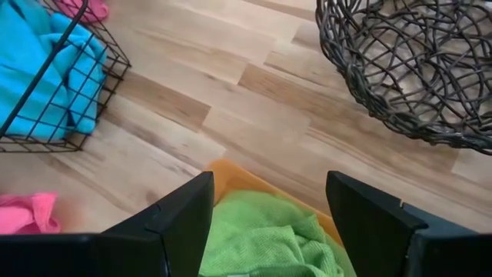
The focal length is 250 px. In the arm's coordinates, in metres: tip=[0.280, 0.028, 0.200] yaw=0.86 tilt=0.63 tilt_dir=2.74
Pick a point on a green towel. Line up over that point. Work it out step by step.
Green towel: pixel (268, 230)
Where the gripper would land: (296, 193)
Gap right in the picture ≈ -0.026 m
Gap up in the picture ≈ -0.038 m
Picture right, in the arm's axes = (cos(yaw), sin(yaw)) = (cos(0.86), sin(0.86)) = (0.652, 0.758)
Picture up, in the arm's axes = (-sin(yaw), cos(yaw)) = (-0.758, 0.652)
Move = gap right × picture right + gap up × picture up = -0.026 × (0.652, 0.758) + (-0.038) × (-0.758, 0.652) = (0.012, -0.044) m
New position = tip + move = (0.280, 0.028) + (0.012, -0.044) = (0.292, -0.016) m
Distance to move = √(0.012² + (-0.044)²) = 0.046 m
Lined up before the move (within 0.02 m)? 0.046 ≥ 0.02, so no
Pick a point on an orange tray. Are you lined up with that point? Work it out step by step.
Orange tray: pixel (230, 173)
Where the gripper would land: (296, 193)
Gap right in the picture ≈ -0.078 m
Gap up in the picture ≈ 0.024 m
Picture right, in the arm's axes = (cos(yaw), sin(yaw)) = (cos(0.86), sin(0.86)) = (0.652, 0.758)
Picture up, in the arm's axes = (-sin(yaw), cos(yaw)) = (-0.758, 0.652)
Move = gap right × picture right + gap up × picture up = -0.078 × (0.652, 0.758) + 0.024 × (-0.758, 0.652) = (-0.069, -0.043) m
New position = tip + move = (0.280, 0.028) + (-0.069, -0.043) = (0.211, -0.015) m
Distance to move = √((-0.069)² + (-0.043)²) = 0.081 m
Lined up (within 0.02 m)? 0.081 ≥ 0.02, so no
